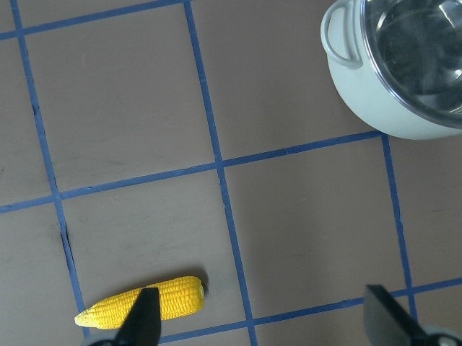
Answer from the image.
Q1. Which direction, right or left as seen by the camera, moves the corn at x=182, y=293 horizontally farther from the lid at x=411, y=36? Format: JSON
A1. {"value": "left"}

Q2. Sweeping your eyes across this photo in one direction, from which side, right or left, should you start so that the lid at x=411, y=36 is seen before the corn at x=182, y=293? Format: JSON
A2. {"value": "right"}

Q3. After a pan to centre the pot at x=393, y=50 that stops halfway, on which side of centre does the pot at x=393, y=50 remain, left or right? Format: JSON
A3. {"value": "right"}

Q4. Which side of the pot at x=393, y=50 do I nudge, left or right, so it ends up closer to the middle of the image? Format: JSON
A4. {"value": "right"}

